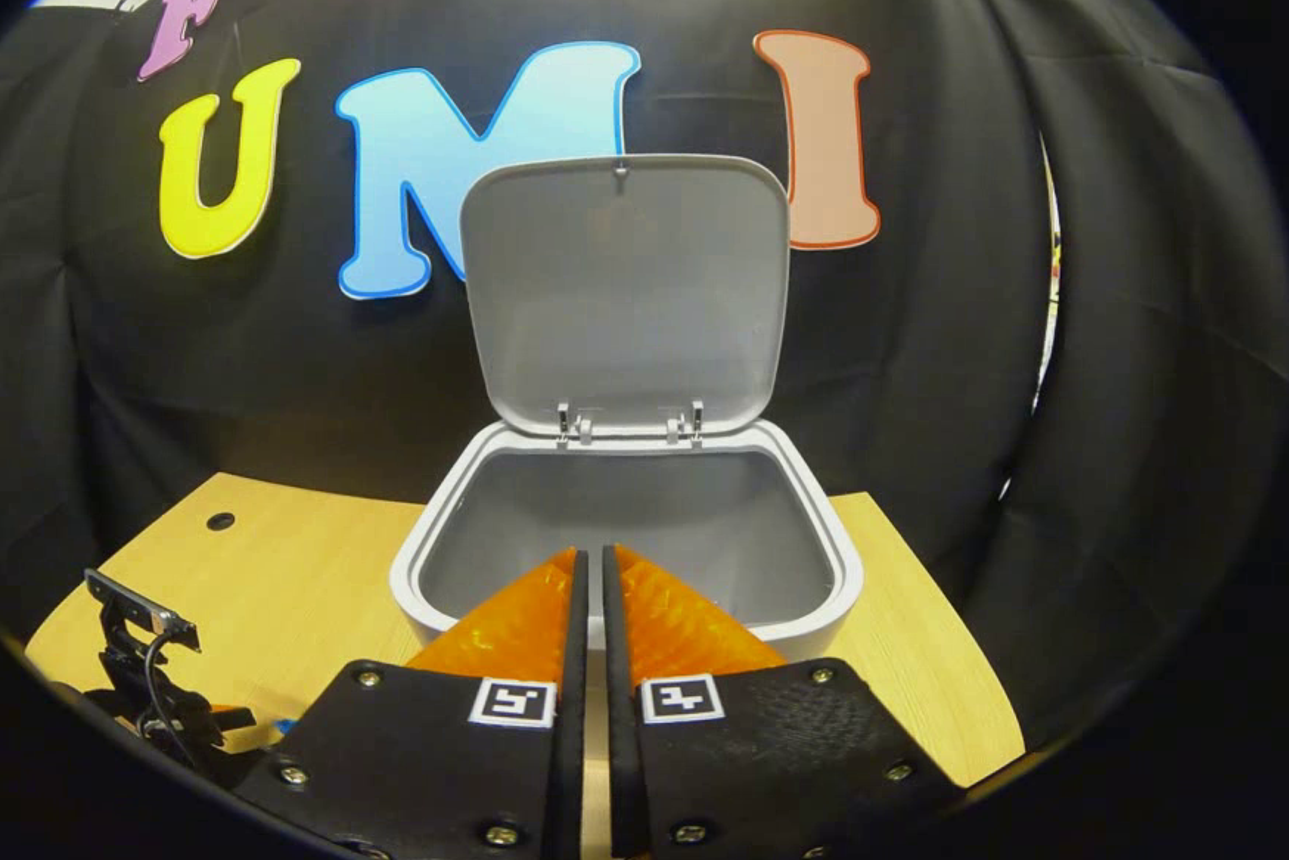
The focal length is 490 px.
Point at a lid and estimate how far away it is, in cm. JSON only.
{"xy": [623, 247], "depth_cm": 24.2}
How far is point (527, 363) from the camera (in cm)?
28.9
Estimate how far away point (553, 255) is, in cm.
24.8
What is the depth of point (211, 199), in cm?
47.0
